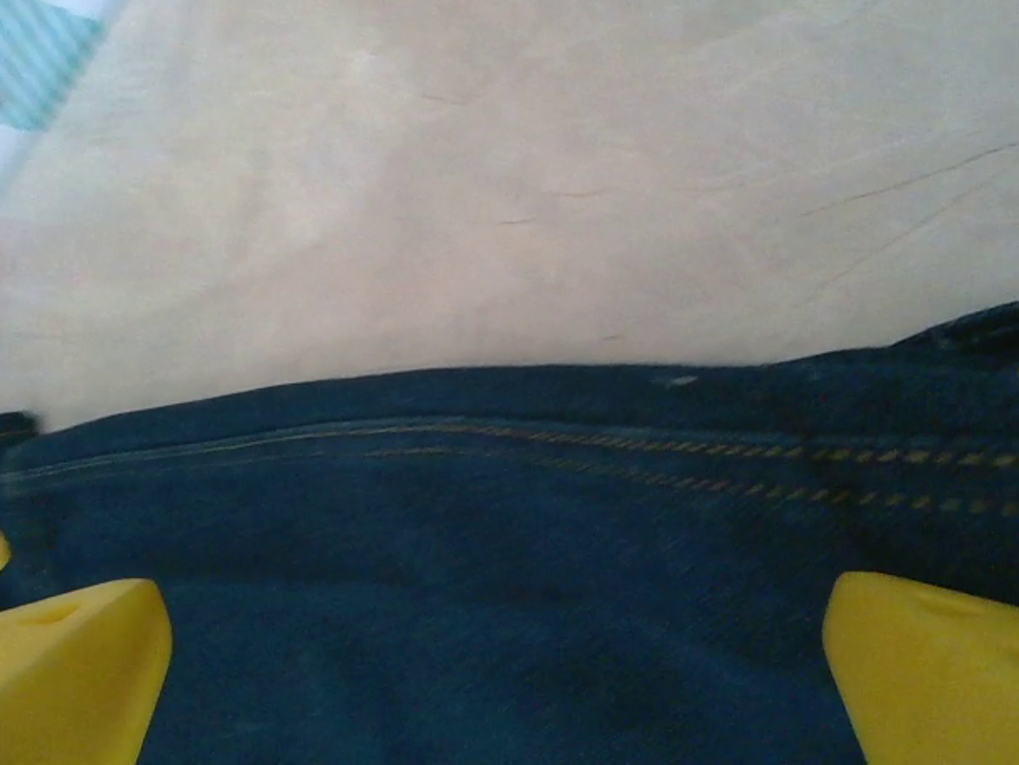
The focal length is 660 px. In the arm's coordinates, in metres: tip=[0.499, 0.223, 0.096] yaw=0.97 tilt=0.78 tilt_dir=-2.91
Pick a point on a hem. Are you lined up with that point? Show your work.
Hem: at (626, 446)
Where the gripper would land, going straight down: (662, 532)
Error right in the picture ≈ -0.009 m
Error up in the picture ≈ 0.018 m
Picture right, in the arm's axes = (cos(yaw), sin(yaw)) = (cos(0.97), sin(0.97)) = (0.565, 0.825)
Picture up, in the arm's axes = (-sin(yaw), cos(yaw)) = (-0.825, 0.565)
Move = error right × picture right + error up × picture up = -0.009 × (0.565, 0.825) + 0.018 × (-0.825, 0.565) = (-0.020, 0.003) m
Target = tip + move = (0.499, 0.223) + (-0.020, 0.003) = (0.479, 0.226) m
Length of the move = √((-0.020)² + 0.003²) = 0.02022 m
Lined up (within 0.02 m)? 0.02022 ≥ 0.02, so no
